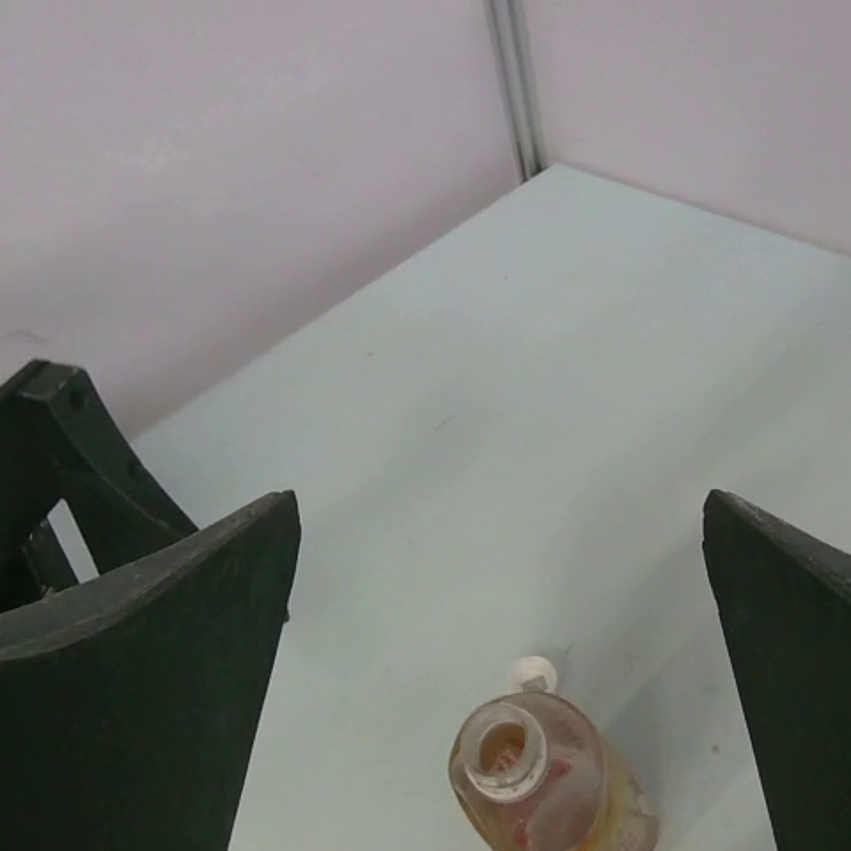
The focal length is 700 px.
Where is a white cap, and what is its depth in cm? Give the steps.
Pixel: (534, 674)
Opposite edges: (511, 674), (557, 674)
Apparent size = 557 - 511 = 46 px
Real size: about 3.0 cm
Depth = focal length * real size / apparent size = 700 * 3.0 / 46 = 45.7 cm
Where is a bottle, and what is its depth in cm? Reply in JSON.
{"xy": [538, 779], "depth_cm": 24.0}
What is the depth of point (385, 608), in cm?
49.9
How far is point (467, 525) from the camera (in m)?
0.54
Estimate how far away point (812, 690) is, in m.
0.10
